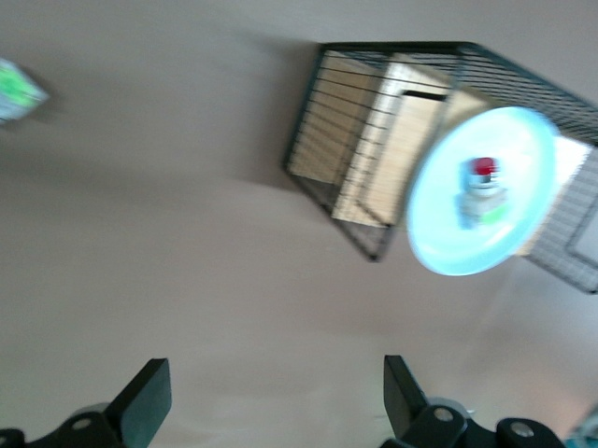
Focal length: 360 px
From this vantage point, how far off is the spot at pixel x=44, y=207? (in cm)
40.6 cm
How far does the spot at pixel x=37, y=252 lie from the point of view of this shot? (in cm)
42.5 cm
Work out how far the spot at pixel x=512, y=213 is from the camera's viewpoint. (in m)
0.415 m
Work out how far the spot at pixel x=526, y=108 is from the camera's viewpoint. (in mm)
335 mm
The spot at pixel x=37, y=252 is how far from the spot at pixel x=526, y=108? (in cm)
54.8 cm
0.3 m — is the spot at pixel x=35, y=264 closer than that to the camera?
No
